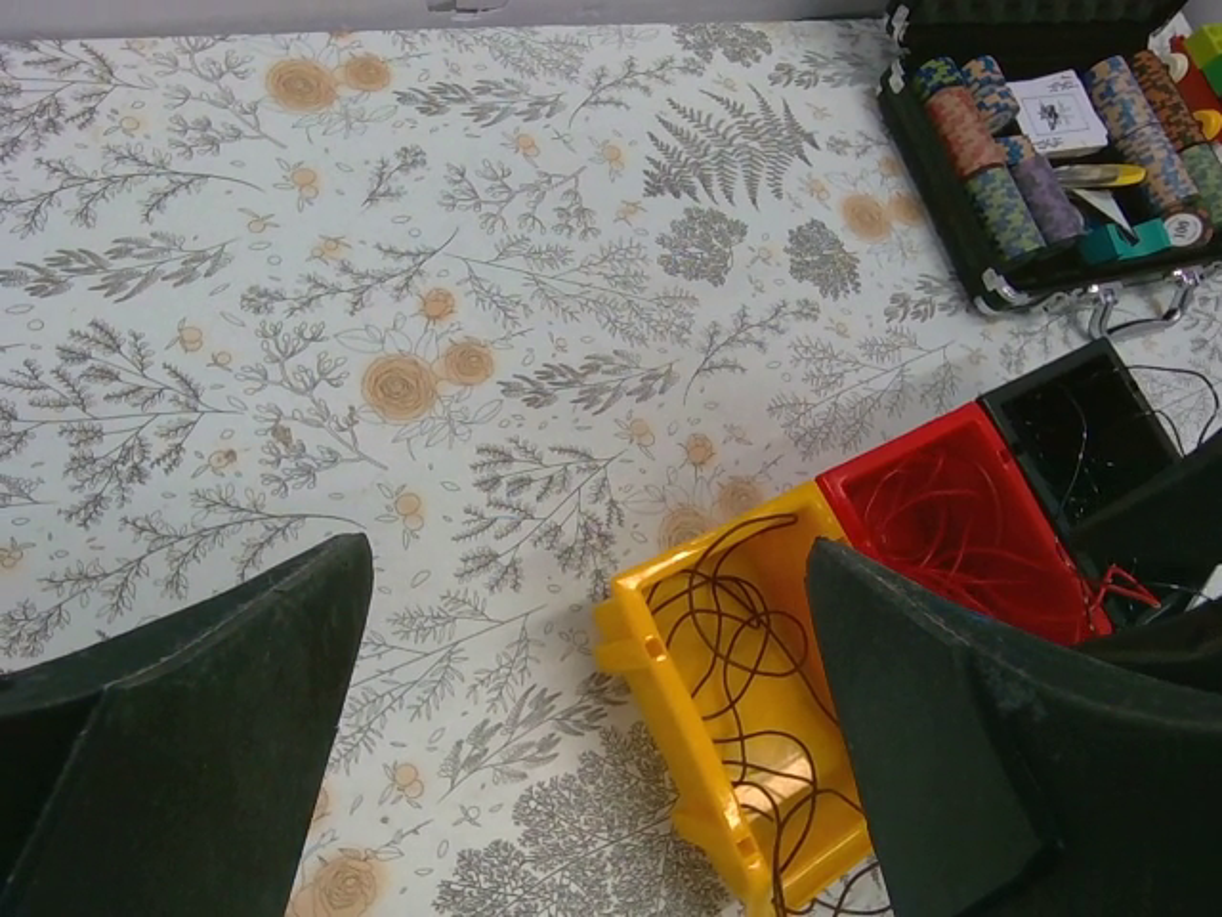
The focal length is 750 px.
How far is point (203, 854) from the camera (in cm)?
8.8
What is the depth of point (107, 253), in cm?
38.5
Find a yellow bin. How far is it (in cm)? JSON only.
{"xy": [718, 816], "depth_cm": 30.9}
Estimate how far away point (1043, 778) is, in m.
0.072
